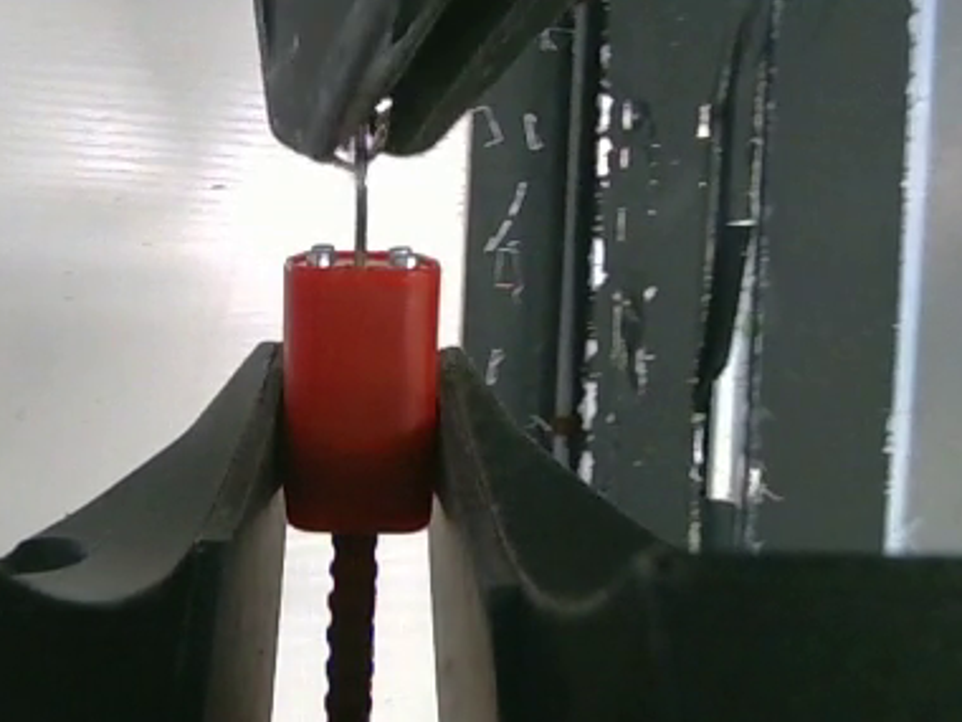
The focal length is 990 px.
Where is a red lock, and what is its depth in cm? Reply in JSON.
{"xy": [360, 320], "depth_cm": 11.0}
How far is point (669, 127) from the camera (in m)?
0.327
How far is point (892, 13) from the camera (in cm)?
34.3
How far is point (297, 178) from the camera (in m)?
0.298
